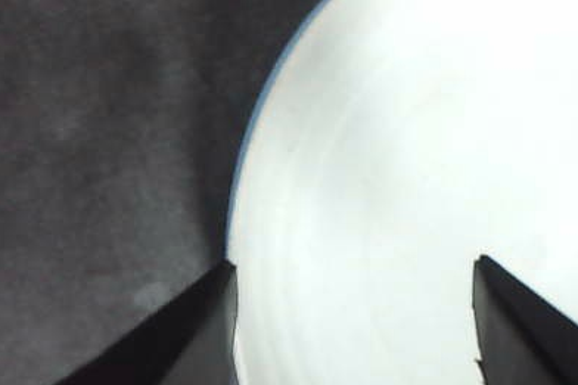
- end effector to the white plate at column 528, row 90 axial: 110 mm
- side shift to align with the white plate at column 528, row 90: Right 57 mm
